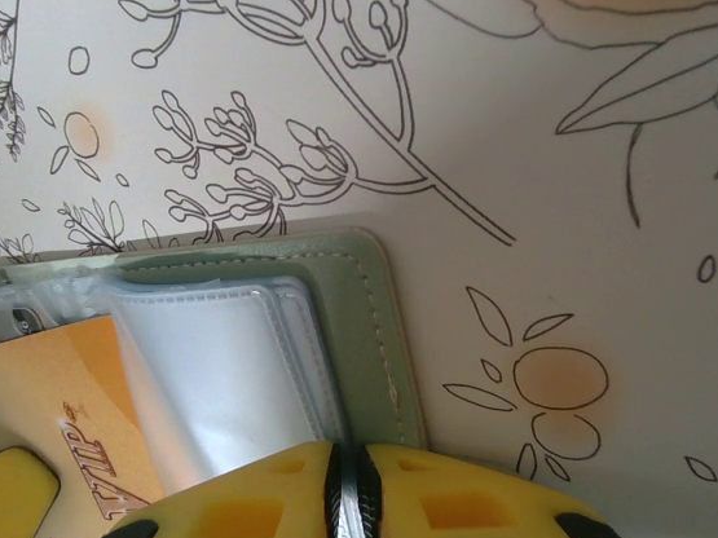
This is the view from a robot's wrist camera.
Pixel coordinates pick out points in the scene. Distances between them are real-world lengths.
spatial distance pixel (207,193) to pixel (312,250): 0.9 in
3D distance between pixel (529,203) and pixel (427,343): 1.1 in
pixel (413,413) to pixel (162,177) dist: 2.4 in
pixel (162,177) or pixel (529,203) in front: pixel (529,203)
